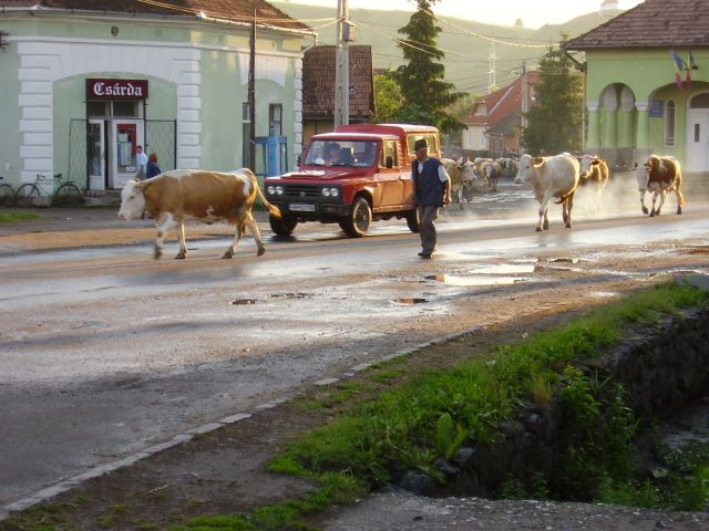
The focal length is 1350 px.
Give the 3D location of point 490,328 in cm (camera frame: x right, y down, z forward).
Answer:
(137, 63, 1369)

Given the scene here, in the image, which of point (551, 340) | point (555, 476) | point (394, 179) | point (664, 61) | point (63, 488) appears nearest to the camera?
point (63, 488)

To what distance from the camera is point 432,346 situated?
40.5 feet

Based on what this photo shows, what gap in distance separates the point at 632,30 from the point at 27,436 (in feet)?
171

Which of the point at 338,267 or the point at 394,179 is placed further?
the point at 394,179

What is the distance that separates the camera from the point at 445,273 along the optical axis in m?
19.7

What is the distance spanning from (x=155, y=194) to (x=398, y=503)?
47.8 feet

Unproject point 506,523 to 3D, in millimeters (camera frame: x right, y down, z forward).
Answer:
(828, 1406, 7363)

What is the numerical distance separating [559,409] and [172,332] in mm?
4188

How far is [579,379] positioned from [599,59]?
48.6m

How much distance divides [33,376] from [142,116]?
1200 inches

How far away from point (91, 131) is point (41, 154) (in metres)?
1.87

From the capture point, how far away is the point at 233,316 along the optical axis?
47.5 ft

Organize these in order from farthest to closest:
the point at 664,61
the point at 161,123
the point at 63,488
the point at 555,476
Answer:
the point at 664,61 > the point at 161,123 > the point at 555,476 > the point at 63,488

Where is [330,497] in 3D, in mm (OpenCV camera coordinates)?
(-134, 1302, 7602)

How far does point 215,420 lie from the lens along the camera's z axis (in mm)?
9102

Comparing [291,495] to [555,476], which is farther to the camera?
[555,476]

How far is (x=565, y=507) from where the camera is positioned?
25.8 feet

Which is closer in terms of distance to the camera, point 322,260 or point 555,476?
point 555,476

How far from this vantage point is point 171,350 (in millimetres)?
12156

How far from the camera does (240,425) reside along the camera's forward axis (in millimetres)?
8945

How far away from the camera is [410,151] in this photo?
2928cm

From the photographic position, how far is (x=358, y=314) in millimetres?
14828
